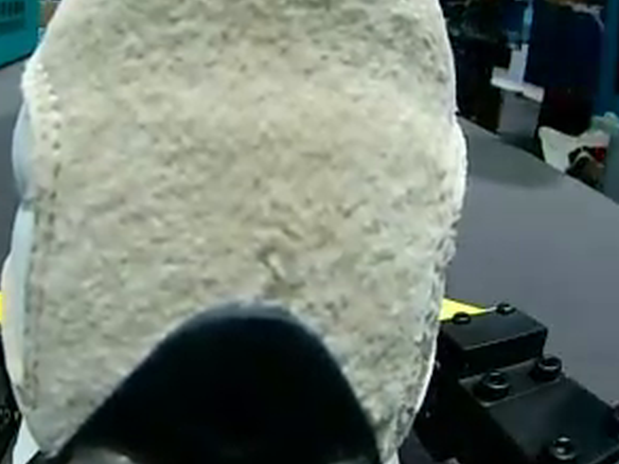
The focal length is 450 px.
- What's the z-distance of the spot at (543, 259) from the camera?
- Roughly 23.0 cm.
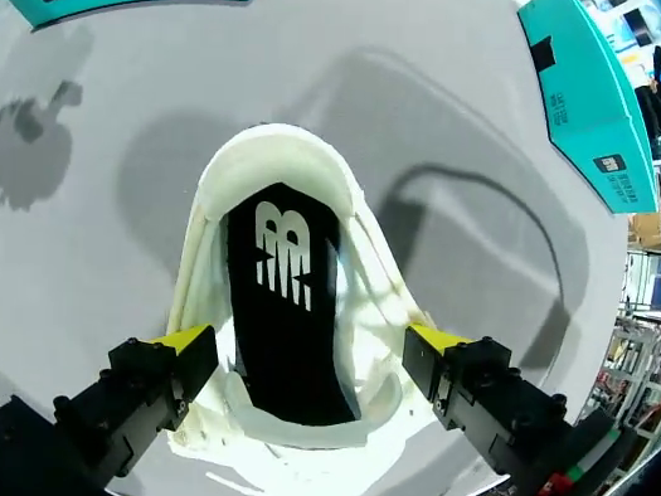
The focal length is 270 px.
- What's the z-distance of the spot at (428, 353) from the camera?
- Roughly 8.6 cm.
